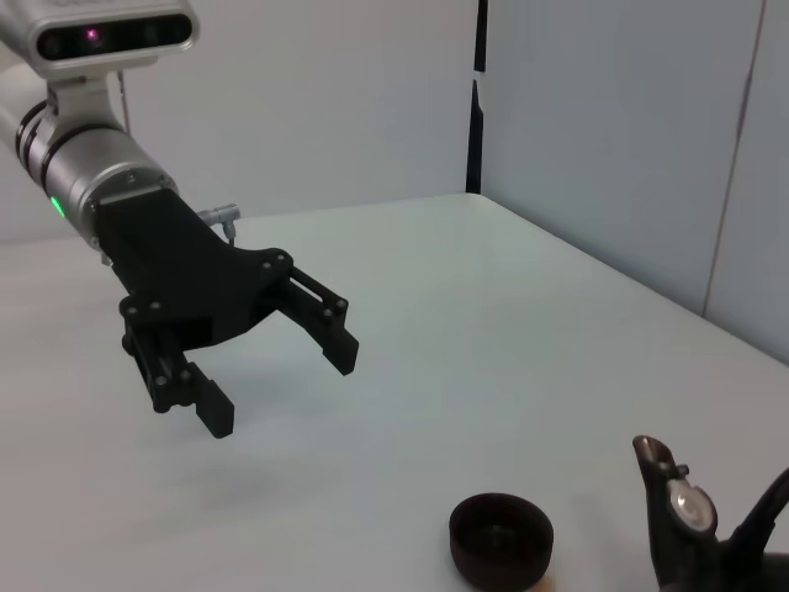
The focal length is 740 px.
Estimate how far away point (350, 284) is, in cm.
69.6
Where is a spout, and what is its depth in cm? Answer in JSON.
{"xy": [672, 511], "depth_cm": 30.6}
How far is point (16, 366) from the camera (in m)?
0.545
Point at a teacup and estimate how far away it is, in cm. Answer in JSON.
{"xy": [499, 537], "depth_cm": 38.8}
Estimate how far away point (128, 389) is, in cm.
52.4
